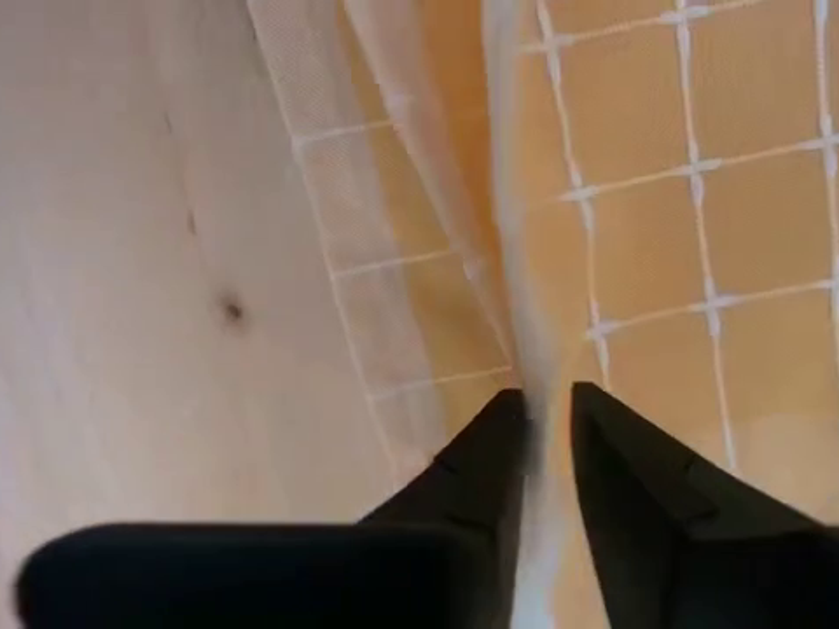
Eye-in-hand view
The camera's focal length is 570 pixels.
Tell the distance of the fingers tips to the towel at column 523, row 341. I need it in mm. 42mm.
